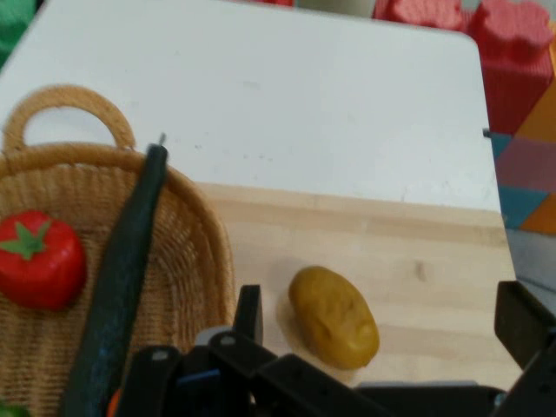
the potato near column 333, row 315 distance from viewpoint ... 0.406 m
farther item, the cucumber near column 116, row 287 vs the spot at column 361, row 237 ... the spot at column 361, row 237
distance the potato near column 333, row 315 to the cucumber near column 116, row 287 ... 0.164 m
